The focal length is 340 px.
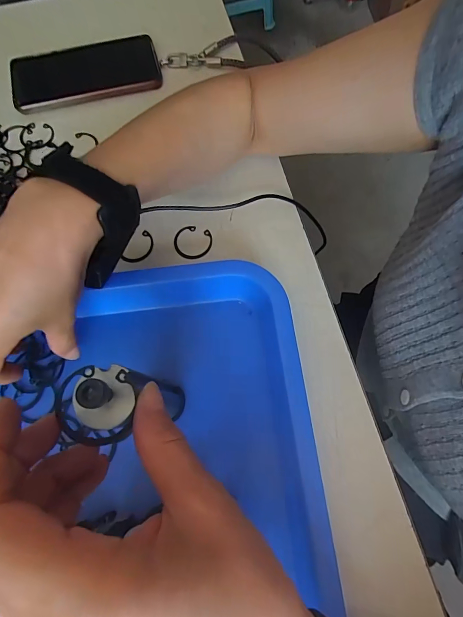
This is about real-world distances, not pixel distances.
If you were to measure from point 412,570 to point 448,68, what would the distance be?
318 millimetres

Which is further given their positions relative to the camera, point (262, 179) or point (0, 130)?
point (0, 130)

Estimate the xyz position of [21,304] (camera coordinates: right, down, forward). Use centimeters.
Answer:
(-12.3, -0.3, 20.4)

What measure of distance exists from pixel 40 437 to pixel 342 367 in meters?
0.229

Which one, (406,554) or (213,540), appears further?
(406,554)

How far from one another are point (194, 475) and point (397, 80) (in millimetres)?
272

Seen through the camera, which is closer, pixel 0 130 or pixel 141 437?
pixel 141 437

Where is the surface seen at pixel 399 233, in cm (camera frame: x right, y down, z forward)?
(56.3, -25.3, 114.1)

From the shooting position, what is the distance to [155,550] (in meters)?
0.108

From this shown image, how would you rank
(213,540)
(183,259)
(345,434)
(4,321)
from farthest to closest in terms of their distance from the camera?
(183,259)
(345,434)
(4,321)
(213,540)

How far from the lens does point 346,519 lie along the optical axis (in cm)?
25.1

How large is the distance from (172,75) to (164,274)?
0.882ft

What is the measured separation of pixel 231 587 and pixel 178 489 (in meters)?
0.035

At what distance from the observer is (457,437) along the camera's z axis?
217 millimetres

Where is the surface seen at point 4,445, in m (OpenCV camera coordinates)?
(-0.074, 0.045, 0.115)

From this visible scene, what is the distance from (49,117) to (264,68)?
0.794 feet

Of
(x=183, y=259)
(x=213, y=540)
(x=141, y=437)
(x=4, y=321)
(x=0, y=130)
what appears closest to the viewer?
(x=213, y=540)

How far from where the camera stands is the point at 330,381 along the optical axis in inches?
11.48

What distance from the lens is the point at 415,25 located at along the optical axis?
0.211m

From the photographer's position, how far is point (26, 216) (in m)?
0.196

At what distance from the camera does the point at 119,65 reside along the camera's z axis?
40.8cm

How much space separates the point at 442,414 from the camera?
0.752ft

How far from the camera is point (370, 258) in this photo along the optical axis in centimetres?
118.7
